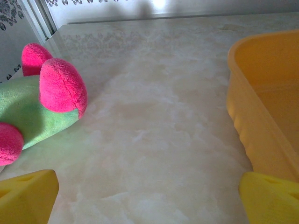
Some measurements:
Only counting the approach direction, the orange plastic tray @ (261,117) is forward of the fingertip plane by 35 millimeters.
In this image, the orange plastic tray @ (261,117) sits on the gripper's right.
